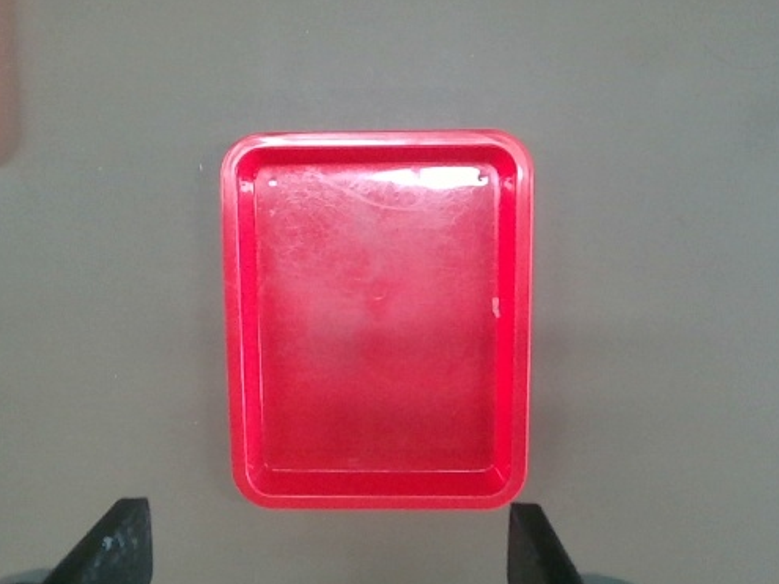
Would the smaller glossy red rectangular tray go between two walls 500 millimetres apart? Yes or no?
yes
